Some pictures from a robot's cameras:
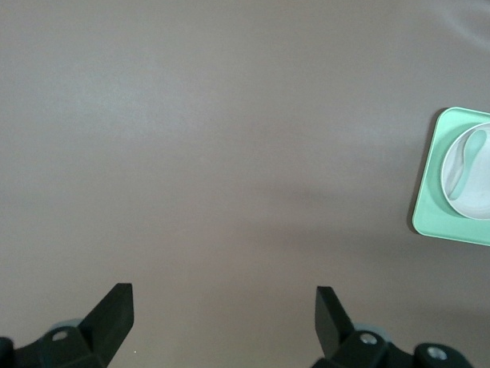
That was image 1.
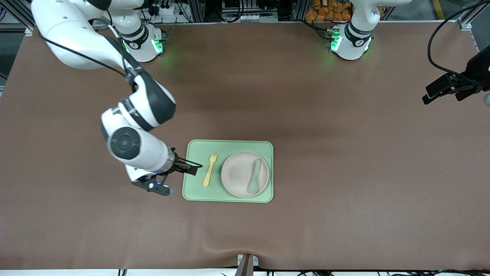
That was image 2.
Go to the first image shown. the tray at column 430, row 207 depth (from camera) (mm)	646
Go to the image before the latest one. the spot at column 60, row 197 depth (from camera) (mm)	605
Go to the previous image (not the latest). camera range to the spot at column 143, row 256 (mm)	629
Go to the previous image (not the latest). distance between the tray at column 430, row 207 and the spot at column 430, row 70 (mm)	278
